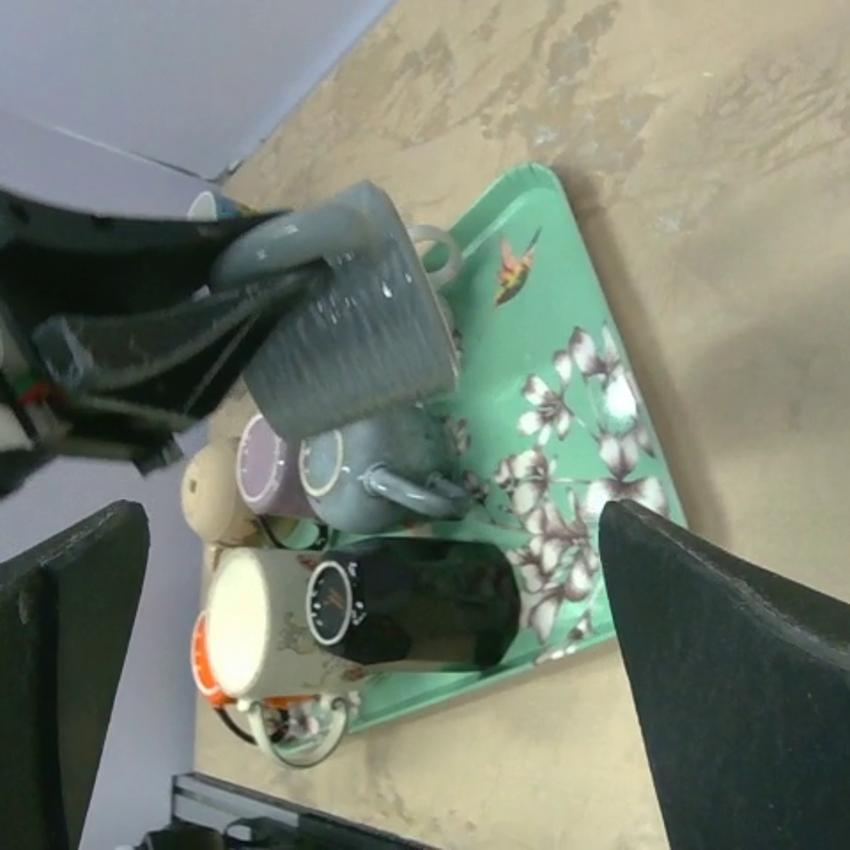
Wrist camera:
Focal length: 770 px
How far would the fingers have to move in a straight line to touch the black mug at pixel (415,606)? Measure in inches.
11 in
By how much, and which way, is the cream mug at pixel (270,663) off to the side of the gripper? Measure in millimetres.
left by 70 mm
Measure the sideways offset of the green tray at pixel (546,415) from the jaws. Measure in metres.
right by 0.10 m
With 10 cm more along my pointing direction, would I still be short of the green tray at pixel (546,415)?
yes
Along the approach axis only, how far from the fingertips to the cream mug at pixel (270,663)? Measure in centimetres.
12 cm
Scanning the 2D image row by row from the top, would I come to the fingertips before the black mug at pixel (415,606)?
yes
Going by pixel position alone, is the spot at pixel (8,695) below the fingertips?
yes
